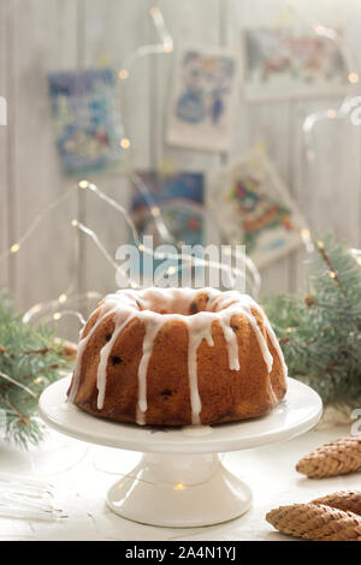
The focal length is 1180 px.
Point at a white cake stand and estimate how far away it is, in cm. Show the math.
Location: (181, 457)
Endpoints: (51, 426), (318, 418)
Size in the image = √((318 − 51)² + (426 − 418)²) = 267 px
True size ≈ 28.8 cm
Distance = focal length × true size / size in the image = 1180 × 28.8 / 267 = 127.3 cm
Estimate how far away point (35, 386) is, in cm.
152.8
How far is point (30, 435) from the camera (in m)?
1.461
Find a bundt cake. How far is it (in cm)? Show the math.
Location: (177, 358)
Endpoints: (76, 361), (283, 358)
Size in the image = √((283 − 76)² + (361 − 358)²) = 207 px
True size ≈ 22.1 cm
Distance = focal length × true size / size in the image = 1180 × 22.1 / 207 = 126.0 cm
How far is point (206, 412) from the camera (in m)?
1.244
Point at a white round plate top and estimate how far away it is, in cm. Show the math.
Location: (188, 436)
Endpoints: (48, 424), (318, 420)
Size in the image = √((318 − 48)² + (424 − 420)²) = 270 px
True size ≈ 28.0 cm
Distance = focal length × true size / size in the image = 1180 × 28.0 / 270 = 122.4 cm
